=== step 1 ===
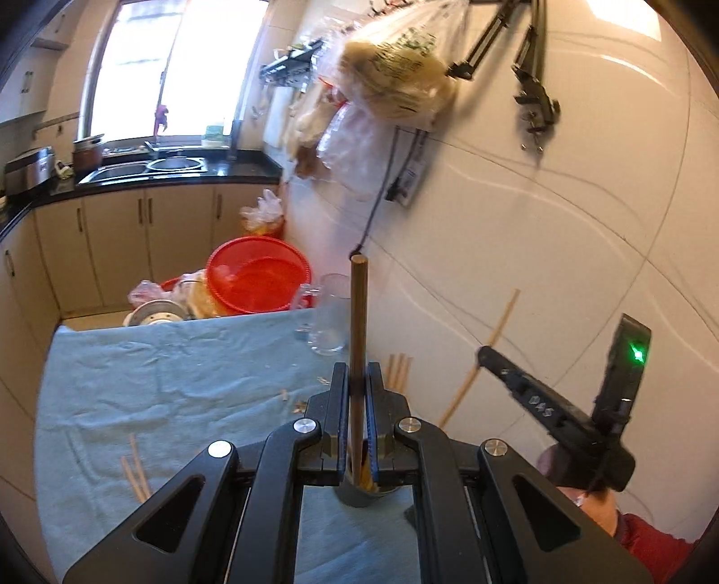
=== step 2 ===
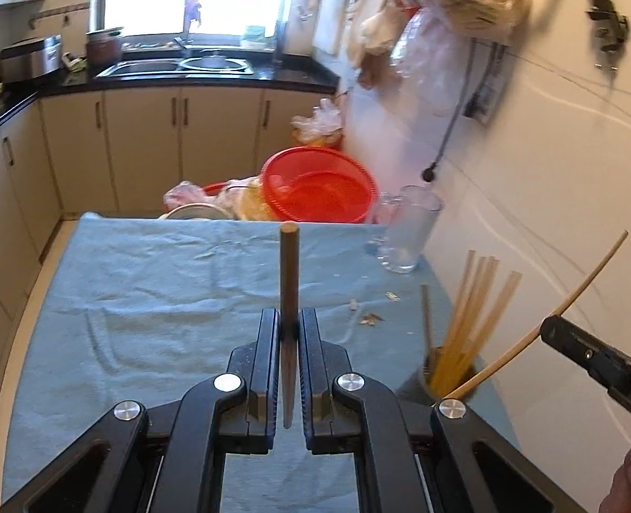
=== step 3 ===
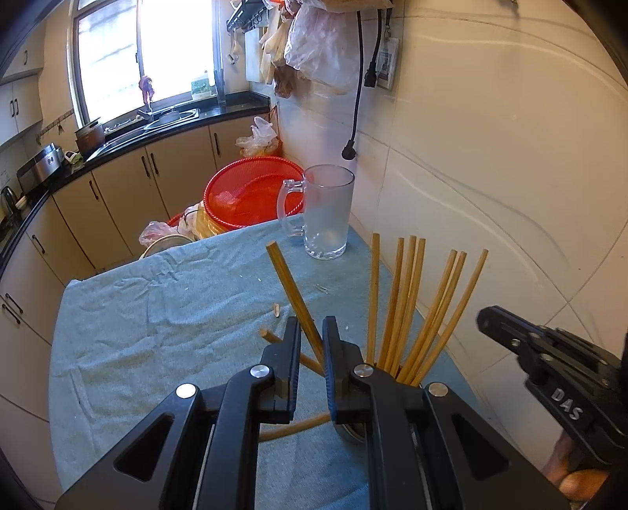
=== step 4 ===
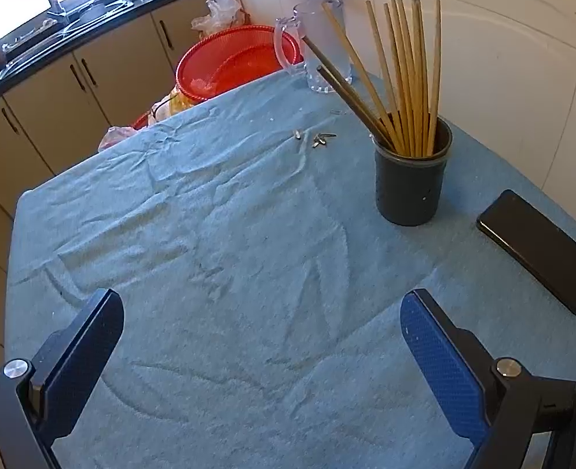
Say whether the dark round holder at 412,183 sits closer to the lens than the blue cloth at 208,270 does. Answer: Yes
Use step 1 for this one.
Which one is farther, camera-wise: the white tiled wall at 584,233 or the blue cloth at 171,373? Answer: The blue cloth lies farther out.
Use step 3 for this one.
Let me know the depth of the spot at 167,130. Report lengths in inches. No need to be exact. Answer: It's about 37 inches away.
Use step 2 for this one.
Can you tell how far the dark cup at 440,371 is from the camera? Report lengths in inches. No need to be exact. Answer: 14 inches from the camera.
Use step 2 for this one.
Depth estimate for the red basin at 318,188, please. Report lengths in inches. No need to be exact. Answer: It's roughly 41 inches from the lens.
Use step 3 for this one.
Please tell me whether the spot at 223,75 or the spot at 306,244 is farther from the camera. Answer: It's the spot at 223,75.
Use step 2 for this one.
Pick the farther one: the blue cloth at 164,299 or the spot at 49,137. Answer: I'd go with the spot at 49,137.
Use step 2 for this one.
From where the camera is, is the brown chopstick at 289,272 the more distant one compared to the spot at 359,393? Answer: Yes
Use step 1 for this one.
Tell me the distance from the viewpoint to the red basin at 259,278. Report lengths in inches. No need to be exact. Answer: Estimated at 37 inches.
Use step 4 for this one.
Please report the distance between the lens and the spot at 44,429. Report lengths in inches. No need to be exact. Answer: Roughly 2 inches from the viewpoint.
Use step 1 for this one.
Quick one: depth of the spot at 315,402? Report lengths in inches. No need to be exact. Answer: 4 inches or so.
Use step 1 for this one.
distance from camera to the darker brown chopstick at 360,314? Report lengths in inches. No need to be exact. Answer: Estimated at 4 inches.
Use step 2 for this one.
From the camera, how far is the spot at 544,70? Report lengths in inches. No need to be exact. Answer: Depth: 16 inches.
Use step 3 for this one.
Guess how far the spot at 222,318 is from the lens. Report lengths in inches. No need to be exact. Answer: Somewhere near 14 inches.
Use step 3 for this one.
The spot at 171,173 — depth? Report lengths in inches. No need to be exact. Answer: Roughly 44 inches from the viewpoint.
